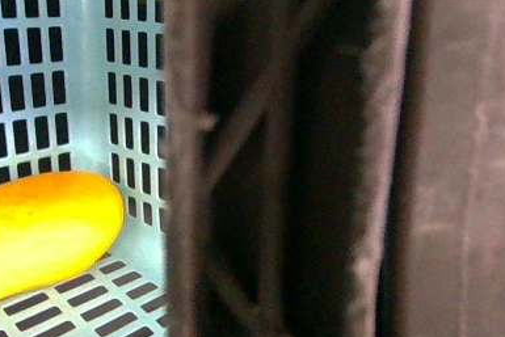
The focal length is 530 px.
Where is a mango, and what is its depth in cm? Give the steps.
Position in the image: (20, 239)
Edges: (1, 185), (34, 288)
Size in pixels = sqrt((34 - 1)^2 + (288 - 185)^2) = 108 px
True size: about 6.3 cm
Distance = focal length * true size / size in pixels = 530 * 6.3 / 108 = 30.9 cm
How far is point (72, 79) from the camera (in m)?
0.338
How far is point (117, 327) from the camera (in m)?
0.288
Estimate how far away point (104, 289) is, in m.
0.317
